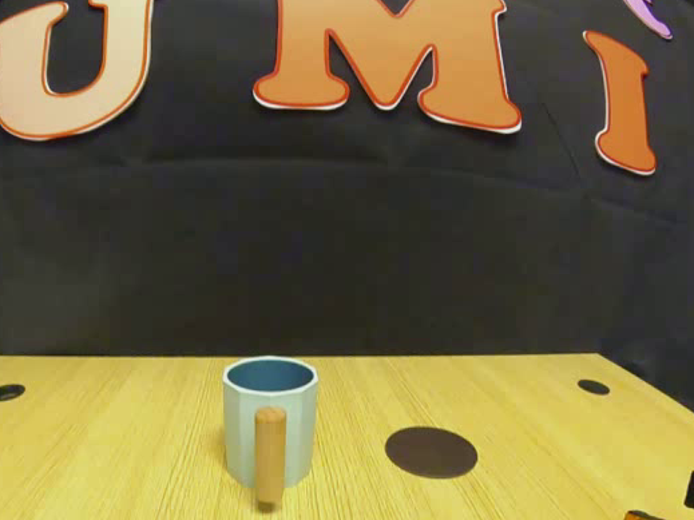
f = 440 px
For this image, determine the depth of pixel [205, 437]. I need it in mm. 348 millimetres
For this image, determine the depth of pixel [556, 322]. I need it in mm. 636 millimetres
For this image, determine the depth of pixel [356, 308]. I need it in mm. 601 millimetres
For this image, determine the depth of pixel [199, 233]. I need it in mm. 539 millimetres
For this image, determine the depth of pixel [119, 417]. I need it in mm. 363 millimetres
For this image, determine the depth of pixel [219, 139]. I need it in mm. 513 millimetres
